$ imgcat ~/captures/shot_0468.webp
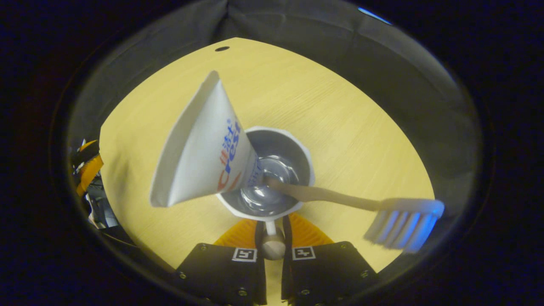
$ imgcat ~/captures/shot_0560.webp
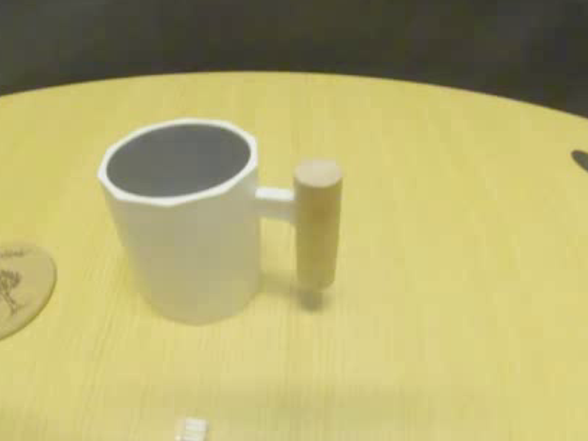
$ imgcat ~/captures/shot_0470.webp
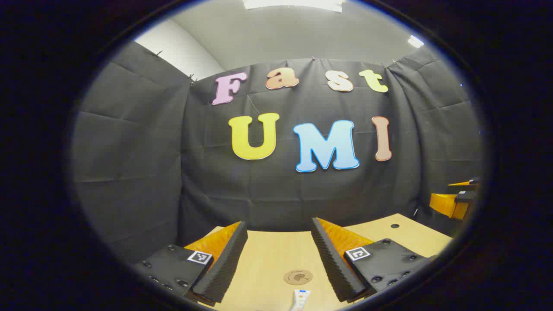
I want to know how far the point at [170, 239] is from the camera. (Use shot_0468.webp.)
7.2 inches

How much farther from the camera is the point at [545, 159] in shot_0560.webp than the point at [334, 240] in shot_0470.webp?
13.9 inches

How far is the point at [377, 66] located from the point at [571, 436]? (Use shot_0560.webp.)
23.7 inches

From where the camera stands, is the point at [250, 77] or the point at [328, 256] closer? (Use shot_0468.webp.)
the point at [328, 256]

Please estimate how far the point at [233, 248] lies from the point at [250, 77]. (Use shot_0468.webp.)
13.7 inches

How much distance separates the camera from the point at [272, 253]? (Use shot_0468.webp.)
3.5 inches

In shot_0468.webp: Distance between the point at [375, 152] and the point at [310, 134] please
6.2 inches

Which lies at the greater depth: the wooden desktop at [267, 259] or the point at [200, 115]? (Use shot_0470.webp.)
the point at [200, 115]

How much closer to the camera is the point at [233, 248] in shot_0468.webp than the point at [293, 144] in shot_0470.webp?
28.7 inches

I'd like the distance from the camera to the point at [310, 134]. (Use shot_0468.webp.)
9.2 inches

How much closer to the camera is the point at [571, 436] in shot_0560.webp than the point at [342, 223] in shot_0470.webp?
20.2 inches

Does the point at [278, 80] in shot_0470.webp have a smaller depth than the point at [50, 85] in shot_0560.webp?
no

